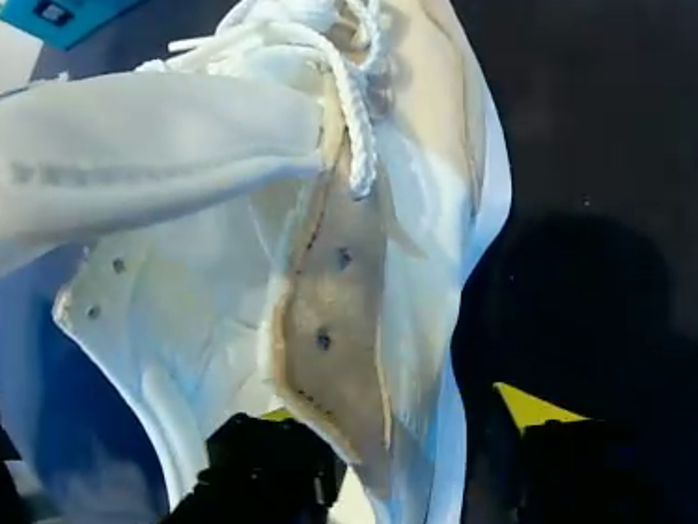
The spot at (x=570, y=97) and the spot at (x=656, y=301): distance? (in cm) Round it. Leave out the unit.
9
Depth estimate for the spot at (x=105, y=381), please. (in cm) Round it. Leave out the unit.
27
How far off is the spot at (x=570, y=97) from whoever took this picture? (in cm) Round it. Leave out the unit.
14
